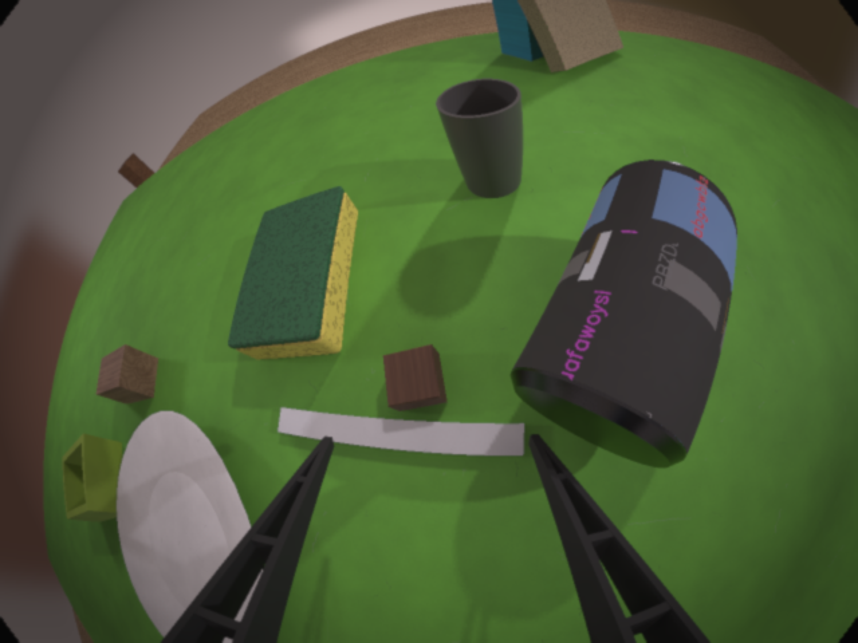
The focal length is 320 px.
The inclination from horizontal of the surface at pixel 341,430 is 0°.
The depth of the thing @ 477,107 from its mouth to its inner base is 65 millimeters.
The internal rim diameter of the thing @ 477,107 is 44 millimeters.
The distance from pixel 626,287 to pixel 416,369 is 99 millimeters.
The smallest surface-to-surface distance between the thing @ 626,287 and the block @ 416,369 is 35 millimeters.
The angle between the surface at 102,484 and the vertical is 0°.
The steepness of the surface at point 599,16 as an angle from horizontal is 66°.
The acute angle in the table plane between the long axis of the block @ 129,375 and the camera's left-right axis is 9°.
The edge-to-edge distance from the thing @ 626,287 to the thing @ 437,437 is 9 millimeters.
